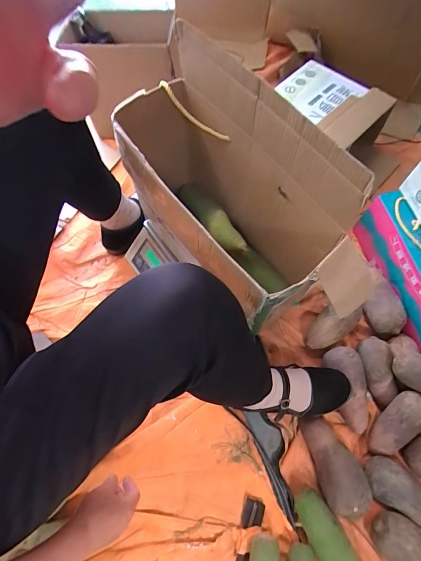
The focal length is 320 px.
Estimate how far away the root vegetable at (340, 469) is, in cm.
58.5
